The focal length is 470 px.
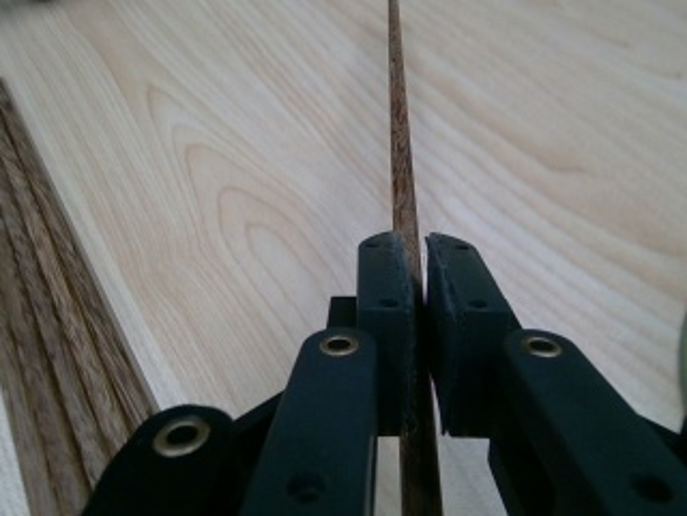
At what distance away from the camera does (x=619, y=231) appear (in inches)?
6.79

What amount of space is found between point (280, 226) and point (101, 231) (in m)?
0.065

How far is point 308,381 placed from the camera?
6.6cm

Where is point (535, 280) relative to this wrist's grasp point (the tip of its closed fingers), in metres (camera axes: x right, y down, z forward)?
(0.052, -0.001, 0.049)

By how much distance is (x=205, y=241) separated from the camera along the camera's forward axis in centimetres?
17.2

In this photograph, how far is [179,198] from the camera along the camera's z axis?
18.4 cm

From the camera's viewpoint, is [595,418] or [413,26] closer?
[595,418]

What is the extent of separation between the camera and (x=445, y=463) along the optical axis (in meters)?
0.121

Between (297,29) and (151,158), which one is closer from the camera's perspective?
(151,158)

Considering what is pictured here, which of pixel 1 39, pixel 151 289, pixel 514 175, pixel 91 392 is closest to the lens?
pixel 91 392

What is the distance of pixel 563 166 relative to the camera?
19.1 cm

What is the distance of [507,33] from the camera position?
0.247m

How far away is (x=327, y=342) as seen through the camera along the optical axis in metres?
0.075

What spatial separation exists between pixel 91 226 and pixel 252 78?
0.102 metres

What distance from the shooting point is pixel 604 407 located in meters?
0.059

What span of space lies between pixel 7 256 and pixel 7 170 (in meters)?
0.043

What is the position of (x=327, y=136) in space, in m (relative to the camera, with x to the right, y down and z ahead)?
(-0.007, -0.052, 0.202)

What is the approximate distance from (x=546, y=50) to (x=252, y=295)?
201 mm

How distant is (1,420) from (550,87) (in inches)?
9.87

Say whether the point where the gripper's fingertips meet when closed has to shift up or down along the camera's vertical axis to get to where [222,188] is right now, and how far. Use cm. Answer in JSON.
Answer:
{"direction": "up", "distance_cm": 3.6}

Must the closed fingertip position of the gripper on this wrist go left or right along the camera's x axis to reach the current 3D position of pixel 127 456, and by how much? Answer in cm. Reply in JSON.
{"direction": "left", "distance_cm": 4.2}

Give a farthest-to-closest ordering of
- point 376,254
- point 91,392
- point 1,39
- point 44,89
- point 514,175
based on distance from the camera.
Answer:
point 1,39
point 44,89
point 514,175
point 91,392
point 376,254

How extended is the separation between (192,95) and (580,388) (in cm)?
20.8

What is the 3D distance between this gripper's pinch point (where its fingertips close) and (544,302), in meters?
0.069

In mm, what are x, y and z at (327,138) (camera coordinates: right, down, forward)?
(-7, -51, 202)

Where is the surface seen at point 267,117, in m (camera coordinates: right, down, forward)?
(-0.033, -0.062, 0.209)

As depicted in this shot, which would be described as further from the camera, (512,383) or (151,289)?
(151,289)
